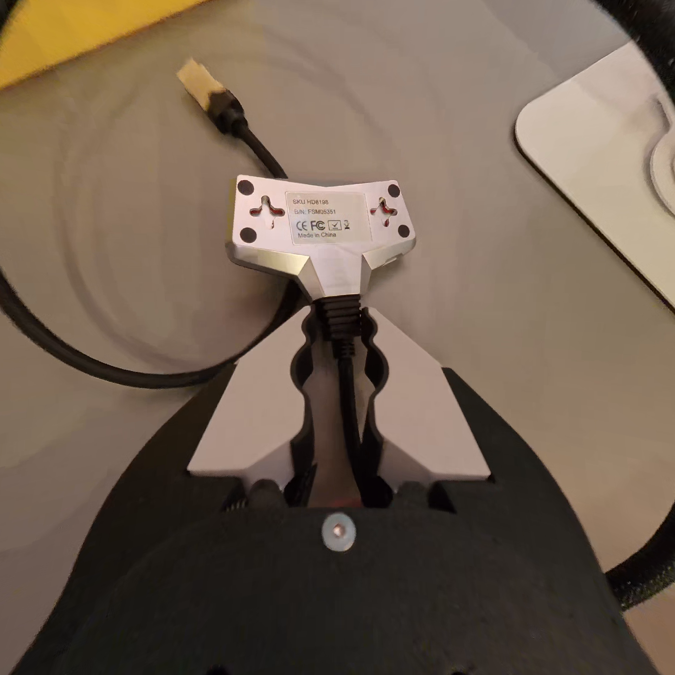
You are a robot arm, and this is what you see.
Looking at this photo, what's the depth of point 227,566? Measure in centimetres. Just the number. 4.5
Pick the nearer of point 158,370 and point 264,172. point 158,370
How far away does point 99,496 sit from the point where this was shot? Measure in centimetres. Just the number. 14.4
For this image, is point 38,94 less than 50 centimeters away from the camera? Yes.
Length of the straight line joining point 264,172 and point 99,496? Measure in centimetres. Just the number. 20.8
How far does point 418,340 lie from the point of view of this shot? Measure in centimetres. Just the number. 16.4
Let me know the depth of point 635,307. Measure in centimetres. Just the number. 16.9
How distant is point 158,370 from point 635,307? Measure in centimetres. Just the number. 28.1
